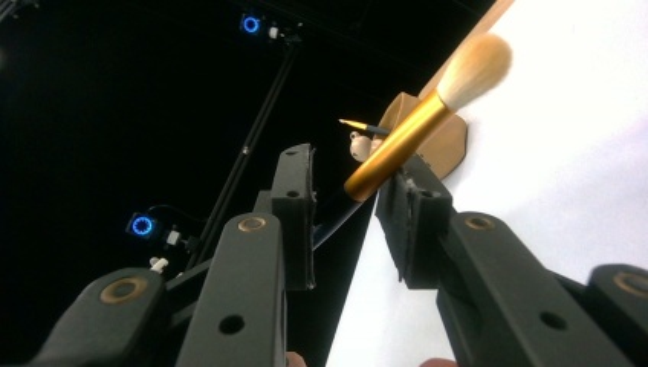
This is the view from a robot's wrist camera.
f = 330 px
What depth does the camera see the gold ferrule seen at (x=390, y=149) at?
9.3cm
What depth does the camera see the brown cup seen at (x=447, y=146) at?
32.0cm
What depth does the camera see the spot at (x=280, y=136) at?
123.5cm
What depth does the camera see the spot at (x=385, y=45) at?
133.7cm
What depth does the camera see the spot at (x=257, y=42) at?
123.5cm
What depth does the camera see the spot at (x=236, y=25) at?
123.0cm
